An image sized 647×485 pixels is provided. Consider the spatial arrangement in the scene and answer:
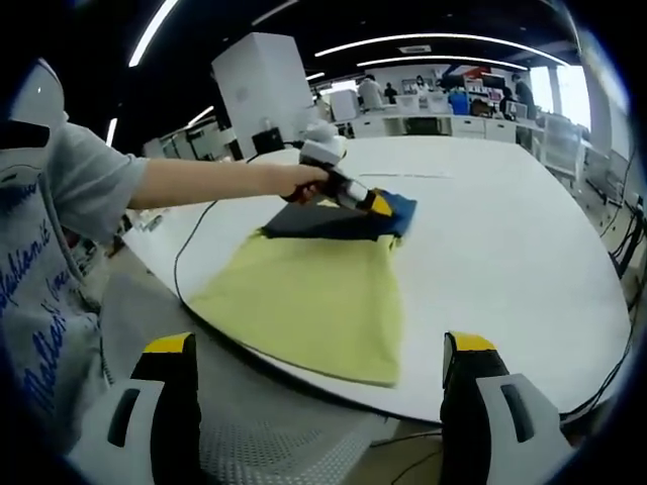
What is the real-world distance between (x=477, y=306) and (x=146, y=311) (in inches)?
25.44

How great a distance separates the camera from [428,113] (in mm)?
1823

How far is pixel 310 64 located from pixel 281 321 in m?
6.785

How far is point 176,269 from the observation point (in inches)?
18.96

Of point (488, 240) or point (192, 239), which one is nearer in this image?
point (488, 240)

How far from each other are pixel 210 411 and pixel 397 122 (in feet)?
10.630

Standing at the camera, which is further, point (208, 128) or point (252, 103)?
point (208, 128)

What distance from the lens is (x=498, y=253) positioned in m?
0.257

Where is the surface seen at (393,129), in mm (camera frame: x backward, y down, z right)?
(-2397, -1476, 971)

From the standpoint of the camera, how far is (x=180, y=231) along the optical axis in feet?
2.313

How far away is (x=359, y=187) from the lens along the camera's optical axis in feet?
1.049

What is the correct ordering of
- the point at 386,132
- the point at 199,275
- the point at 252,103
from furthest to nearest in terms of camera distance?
the point at 252,103, the point at 386,132, the point at 199,275

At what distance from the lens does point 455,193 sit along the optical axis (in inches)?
16.86

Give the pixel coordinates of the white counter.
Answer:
(505, 253)

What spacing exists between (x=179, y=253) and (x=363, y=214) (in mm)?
538

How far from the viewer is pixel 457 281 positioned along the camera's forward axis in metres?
0.250

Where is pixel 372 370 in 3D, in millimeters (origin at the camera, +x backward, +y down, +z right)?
(-193, 135, 56)

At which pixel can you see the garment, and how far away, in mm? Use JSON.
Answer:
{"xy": [308, 288], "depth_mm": 318}

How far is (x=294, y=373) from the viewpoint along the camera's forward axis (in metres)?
0.215
